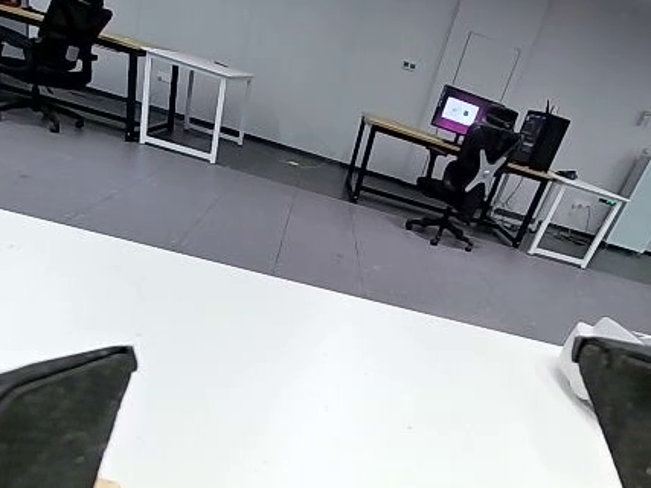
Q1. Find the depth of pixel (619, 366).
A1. I'd estimate 3.0 inches.

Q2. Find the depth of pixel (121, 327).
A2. I'd estimate 13.3 inches.

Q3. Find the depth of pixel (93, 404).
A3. I'd estimate 3.3 inches.

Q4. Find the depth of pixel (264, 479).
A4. I'd estimate 9.5 inches.

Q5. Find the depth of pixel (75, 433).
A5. I'd estimate 3.1 inches.

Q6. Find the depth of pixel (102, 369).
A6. I'd estimate 3.4 inches.

